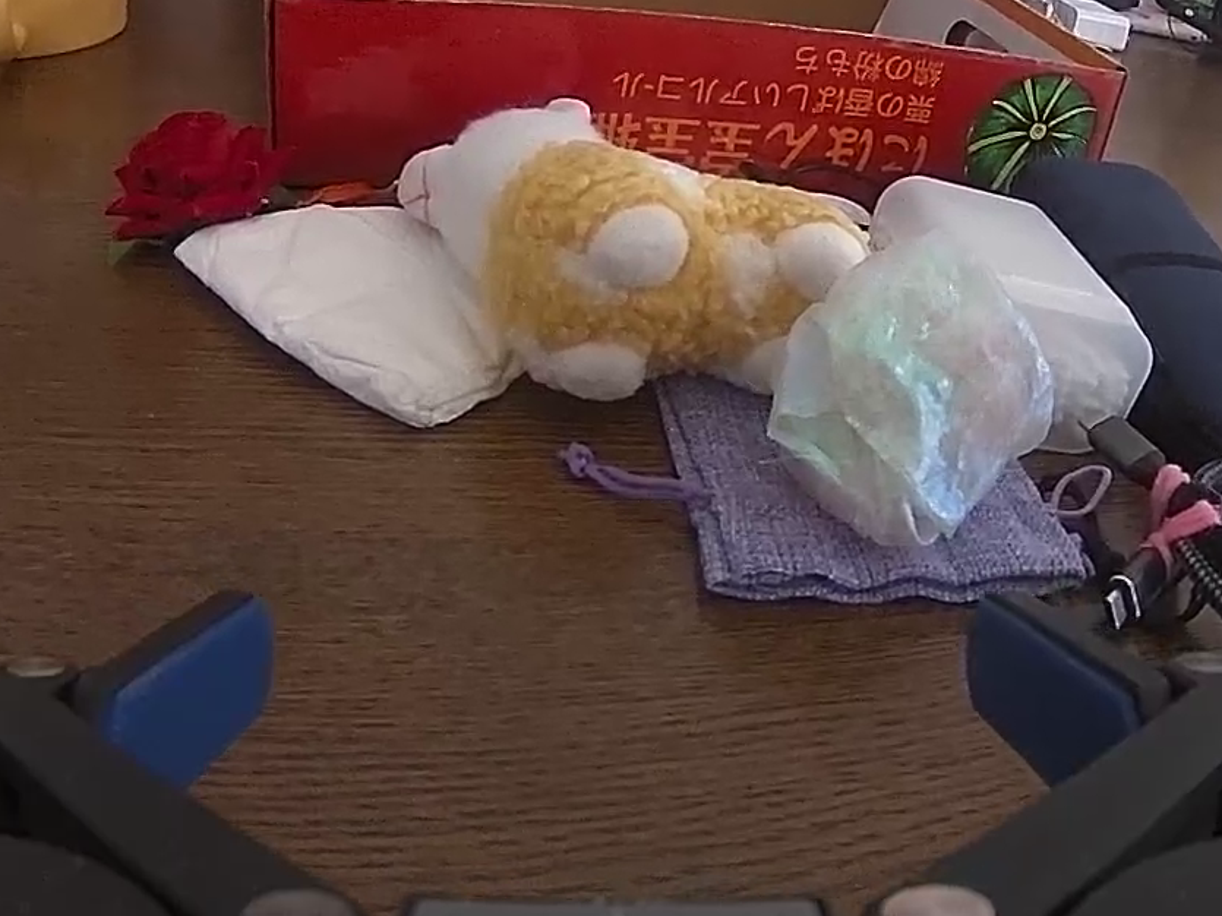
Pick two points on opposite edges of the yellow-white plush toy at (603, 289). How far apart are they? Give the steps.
Real size ≈ 6.0 cm
Edge pixels: (563, 392), (656, 158)
Size in the image = sqrt((656 - 563)^2 + (392 - 158)^2) = 252 px
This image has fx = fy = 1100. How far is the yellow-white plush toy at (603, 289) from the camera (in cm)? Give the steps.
Depth = focal length * real size / size in the image = 1100 * 6.0 / 252 = 26.2 cm
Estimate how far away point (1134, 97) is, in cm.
65.7
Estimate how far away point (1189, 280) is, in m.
0.31
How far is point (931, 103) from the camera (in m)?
0.39
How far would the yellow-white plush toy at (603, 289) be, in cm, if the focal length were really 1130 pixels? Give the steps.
Depth = focal length * real size / size in the image = 1130 * 6.0 / 252 = 26.9 cm
